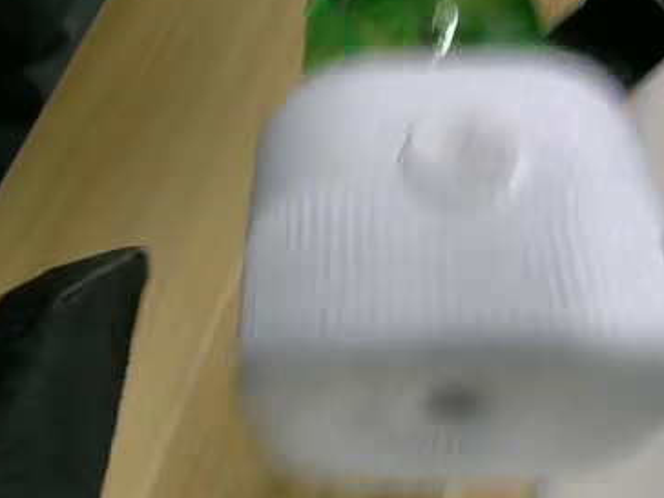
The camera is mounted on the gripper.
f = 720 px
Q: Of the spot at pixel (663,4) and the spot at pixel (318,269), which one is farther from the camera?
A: the spot at pixel (663,4)
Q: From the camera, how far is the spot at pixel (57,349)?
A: 2.9 inches
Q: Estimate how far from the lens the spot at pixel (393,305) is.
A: 3.2 inches
